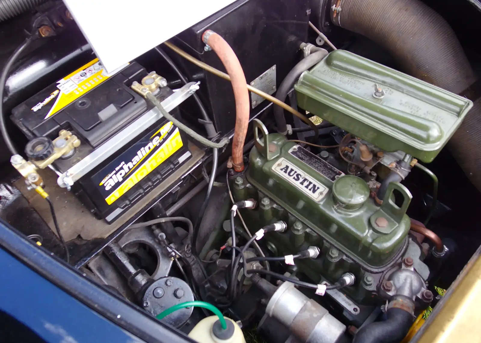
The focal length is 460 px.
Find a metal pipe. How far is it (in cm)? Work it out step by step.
Pixel: (249, 86)
Endpoints: (163, 43), (316, 128)
Size in the image = √((316 - 163)² + (128 - 43)²) = 175 px
True size ≈ 33.4 cm
Depth = focal length · true size / size in the image = 460 · 33.4 / 175 = 87.8 cm
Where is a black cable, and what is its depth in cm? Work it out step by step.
Pixel: (207, 196)
Endpoints: (194, 251), (218, 149)
Size in the image = √((218 - 194)² + (251 - 149)²) = 105 px
True size ≈ 22.3 cm
Depth = focal length · true size / size in the image = 460 · 22.3 / 105 = 97.7 cm
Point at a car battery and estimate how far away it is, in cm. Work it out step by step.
Pixel: (97, 128)
Endpoints: (51, 84), (160, 181)
Size in the image = √((160 - 51)² + (181 - 84)²) = 146 px
True size ≈ 27.1 cm
Depth = focal length · true size / size in the image = 460 · 27.1 / 146 = 85.4 cm
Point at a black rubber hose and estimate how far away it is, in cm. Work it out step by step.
Pixel: (195, 96)
Endpoints: (157, 47), (215, 135)
Size in the image = √((215 - 157)² + (135 - 47)²) = 105 px
True size ≈ 22.0 cm
Depth = focal length · true size / size in the image = 460 · 22.0 / 105 = 96.4 cm
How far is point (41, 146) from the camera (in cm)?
77.9
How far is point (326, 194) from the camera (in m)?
0.90
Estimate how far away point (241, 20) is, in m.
0.88
